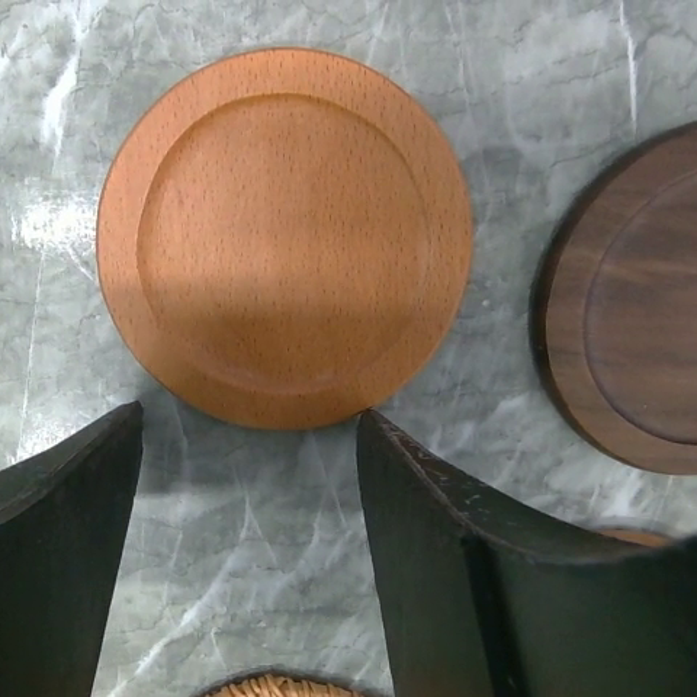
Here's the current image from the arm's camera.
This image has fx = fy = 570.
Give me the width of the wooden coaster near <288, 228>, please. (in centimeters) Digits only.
8.9

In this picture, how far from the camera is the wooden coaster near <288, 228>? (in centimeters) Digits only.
13.5

